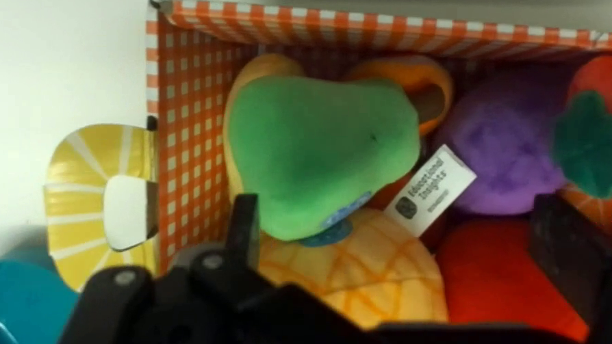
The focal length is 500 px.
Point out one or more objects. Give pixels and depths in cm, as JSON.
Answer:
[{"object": "pineapple plush", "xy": [369, 278], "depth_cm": 19.8}, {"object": "white tag", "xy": [429, 193], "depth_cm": 23.9}, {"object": "box", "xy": [194, 124], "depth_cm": 23.7}, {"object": "purple plush", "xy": [502, 137], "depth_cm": 22.2}, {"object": "green plush", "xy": [320, 144], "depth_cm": 18.7}]

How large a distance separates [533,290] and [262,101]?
5.27 inches

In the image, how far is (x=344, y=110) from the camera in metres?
0.195

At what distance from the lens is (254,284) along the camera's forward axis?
0.106 meters

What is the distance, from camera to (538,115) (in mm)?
217

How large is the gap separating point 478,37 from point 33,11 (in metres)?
0.263

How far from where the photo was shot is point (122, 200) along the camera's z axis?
32.9 centimetres

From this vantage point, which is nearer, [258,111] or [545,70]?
[258,111]

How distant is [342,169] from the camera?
0.189 meters

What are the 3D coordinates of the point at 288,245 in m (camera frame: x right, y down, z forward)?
(-0.008, 0.031, 0.215)

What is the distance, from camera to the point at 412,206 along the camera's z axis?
0.803ft

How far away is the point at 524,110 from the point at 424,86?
0.044 meters

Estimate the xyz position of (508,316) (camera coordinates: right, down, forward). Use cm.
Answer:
(8.2, 5.8, 20.9)

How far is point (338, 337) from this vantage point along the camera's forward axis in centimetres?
8.6

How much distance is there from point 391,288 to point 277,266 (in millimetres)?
47

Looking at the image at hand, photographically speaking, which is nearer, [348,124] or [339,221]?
[348,124]

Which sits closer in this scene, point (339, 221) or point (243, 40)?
point (339, 221)

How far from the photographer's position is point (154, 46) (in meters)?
0.197
